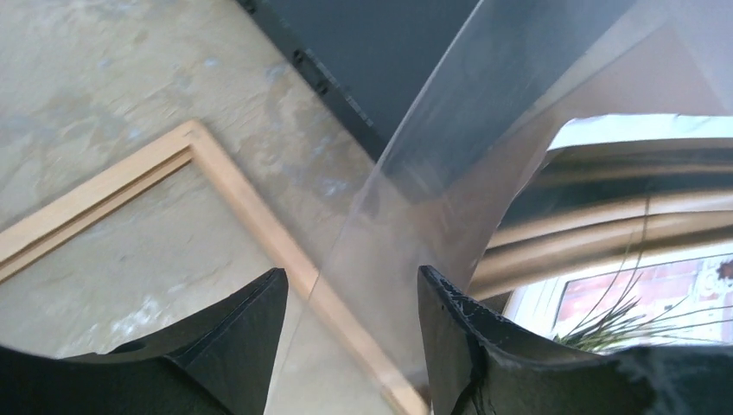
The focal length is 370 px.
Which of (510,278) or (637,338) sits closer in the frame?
(510,278)

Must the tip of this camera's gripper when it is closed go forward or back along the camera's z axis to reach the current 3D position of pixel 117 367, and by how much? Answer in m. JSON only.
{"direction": "back", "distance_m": 0.102}

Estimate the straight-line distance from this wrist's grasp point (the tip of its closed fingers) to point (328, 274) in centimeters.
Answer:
13.9

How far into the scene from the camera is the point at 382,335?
28.8 centimetres

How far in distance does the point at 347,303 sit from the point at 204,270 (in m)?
0.106

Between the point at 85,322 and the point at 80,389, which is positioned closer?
the point at 80,389

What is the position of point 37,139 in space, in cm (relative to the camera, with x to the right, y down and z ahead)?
(-21.9, -4.7, 24.0)

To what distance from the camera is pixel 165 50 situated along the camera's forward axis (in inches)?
10.60

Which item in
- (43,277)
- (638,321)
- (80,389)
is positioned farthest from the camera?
(638,321)

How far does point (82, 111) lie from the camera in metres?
0.250

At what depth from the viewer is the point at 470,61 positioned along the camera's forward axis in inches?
11.48

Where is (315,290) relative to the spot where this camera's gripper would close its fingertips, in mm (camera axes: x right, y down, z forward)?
(-34, 35, 130)

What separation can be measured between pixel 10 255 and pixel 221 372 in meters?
0.230

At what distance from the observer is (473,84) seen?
0.291 meters

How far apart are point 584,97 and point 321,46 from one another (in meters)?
0.241

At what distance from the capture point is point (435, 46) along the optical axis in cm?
28.4

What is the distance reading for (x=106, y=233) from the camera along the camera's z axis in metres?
0.244

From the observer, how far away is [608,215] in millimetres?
291

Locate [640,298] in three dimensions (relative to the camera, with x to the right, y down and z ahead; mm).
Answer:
(240, 78, 329)

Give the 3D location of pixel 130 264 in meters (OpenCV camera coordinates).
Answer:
(-0.162, 0.035, 0.247)

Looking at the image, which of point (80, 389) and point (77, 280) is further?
point (77, 280)

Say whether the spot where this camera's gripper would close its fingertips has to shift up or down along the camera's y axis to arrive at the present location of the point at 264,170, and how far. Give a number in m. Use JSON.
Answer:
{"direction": "up", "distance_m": 0.055}

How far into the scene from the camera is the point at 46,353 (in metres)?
0.228

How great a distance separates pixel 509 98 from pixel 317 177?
0.168 meters

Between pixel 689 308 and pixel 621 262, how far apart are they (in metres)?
0.128

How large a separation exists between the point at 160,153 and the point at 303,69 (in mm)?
118

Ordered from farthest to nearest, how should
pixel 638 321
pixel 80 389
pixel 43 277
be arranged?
1. pixel 638 321
2. pixel 43 277
3. pixel 80 389
